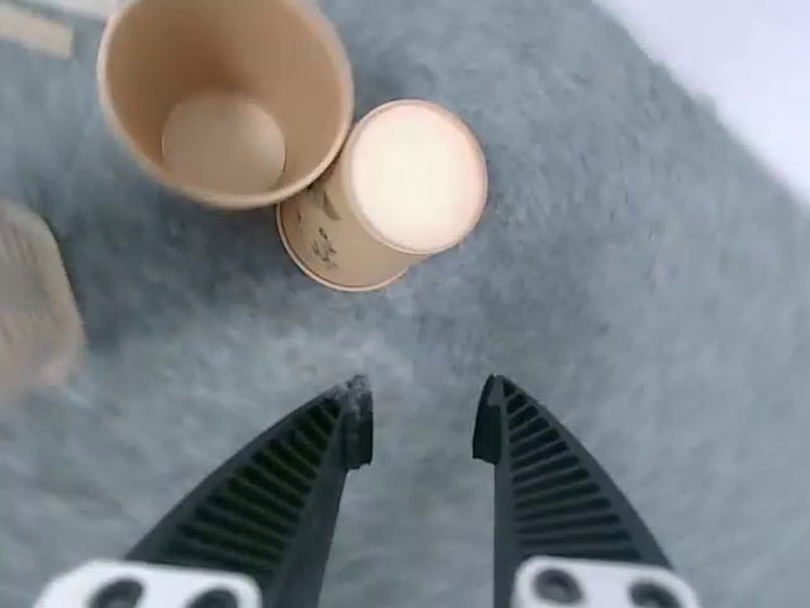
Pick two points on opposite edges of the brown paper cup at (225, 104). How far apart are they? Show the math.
Physical size ≈ 8.0 cm
Edge pixels: (101, 104), (352, 104)
Size in pixels = 352 − 101 = 251 px
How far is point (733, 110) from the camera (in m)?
0.349
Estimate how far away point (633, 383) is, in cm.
33.3
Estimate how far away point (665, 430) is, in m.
0.341
